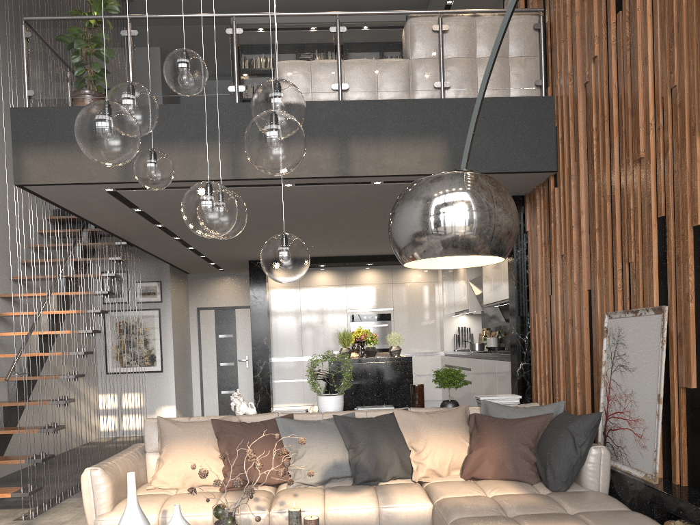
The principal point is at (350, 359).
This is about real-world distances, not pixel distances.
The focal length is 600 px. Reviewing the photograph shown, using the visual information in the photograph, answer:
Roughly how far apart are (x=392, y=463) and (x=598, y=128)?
2.68 metres

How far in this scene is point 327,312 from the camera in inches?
375

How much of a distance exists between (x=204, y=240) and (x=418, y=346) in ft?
12.7

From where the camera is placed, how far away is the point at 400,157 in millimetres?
4791

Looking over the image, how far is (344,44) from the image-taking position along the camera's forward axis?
4.83 m

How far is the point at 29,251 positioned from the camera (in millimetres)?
7299

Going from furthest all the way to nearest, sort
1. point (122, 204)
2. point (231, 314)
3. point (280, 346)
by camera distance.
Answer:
point (231, 314) → point (280, 346) → point (122, 204)

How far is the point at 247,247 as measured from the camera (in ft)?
26.1

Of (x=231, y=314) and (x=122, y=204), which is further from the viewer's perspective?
(x=231, y=314)

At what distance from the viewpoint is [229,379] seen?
34.6 feet

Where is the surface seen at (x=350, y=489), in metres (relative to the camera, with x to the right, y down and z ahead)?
(0.00, 0.81, 3.73)

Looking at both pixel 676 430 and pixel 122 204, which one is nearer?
pixel 676 430

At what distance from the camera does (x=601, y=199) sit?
4079 millimetres

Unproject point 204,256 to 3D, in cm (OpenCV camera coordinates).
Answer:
(-211, -149, 865)

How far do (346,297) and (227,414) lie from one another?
3038 mm

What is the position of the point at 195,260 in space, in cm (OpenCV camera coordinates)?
(-231, -149, 892)

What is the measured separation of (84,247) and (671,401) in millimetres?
6700

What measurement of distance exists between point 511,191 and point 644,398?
105 inches

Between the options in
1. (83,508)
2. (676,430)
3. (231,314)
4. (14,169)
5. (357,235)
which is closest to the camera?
(676,430)

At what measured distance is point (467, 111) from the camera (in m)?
4.80

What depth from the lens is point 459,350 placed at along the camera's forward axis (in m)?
9.23

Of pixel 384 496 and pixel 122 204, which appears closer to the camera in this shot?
pixel 384 496

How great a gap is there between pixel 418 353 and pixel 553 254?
474 cm
